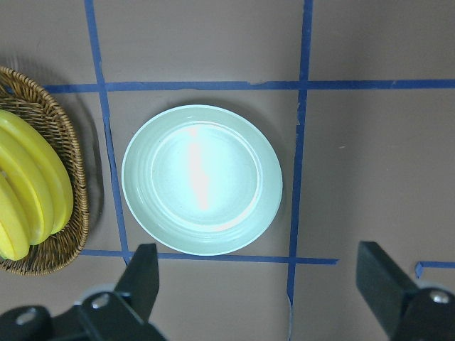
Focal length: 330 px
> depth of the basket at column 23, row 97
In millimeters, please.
398 millimeters
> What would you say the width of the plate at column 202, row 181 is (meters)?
0.196 meters
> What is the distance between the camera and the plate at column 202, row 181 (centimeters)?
42.1 centimeters
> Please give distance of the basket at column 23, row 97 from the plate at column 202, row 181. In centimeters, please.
23.9 centimeters
